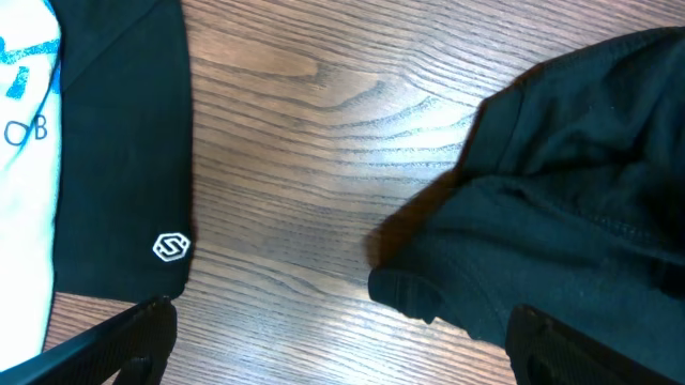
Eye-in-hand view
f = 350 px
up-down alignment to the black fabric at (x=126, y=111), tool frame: 0.027 meters up.
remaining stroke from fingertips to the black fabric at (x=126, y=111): 0.128 meters.
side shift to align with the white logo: 0.100 meters to the left.
